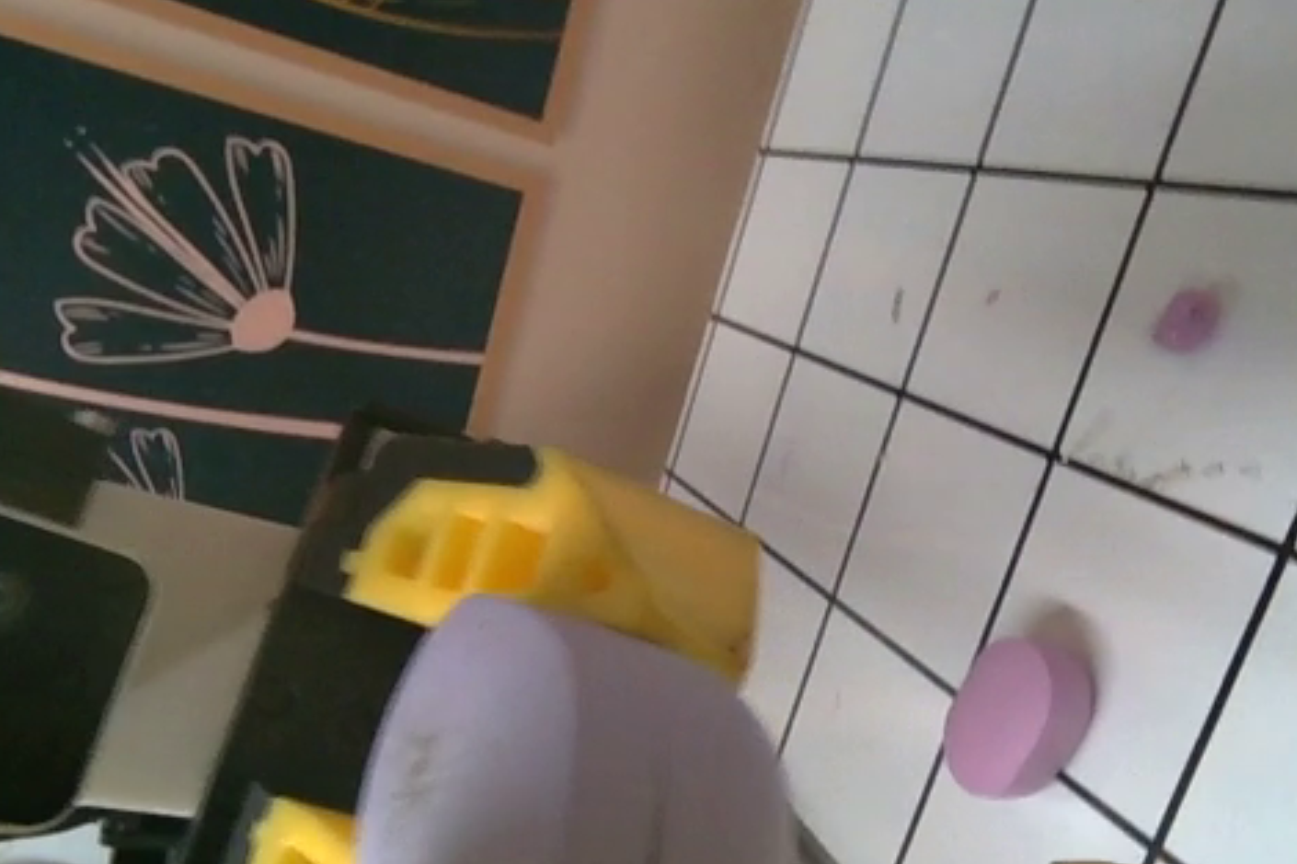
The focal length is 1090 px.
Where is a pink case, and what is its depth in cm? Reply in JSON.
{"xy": [1016, 713], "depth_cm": 36.6}
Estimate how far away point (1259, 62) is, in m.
0.346
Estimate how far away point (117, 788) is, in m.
0.172
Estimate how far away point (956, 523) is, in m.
0.444
